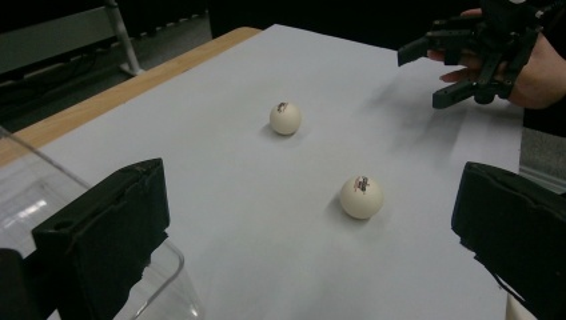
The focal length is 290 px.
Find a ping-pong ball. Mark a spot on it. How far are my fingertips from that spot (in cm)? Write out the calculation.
Where the fingertips would meet: at (309, 176), depth ≈ 11.2 cm
Ping-pong ball: at (361, 192), depth ≈ 25.5 cm
Forward = object depth - fingertip depth = 25.5 - 11.2 = 14.3 cm
Right of the fingertips ≈ 5.9 cm
Down from the fingertips ≈ 2.3 cm
Distance = sqrt(forward^2 + right^2 + down^2) = sqrt(14.3^2 + 5.9^2 + 2.3^2) = 15.6 cm
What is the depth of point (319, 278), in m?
0.24
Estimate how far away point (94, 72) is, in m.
1.77
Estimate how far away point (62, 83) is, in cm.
167.5
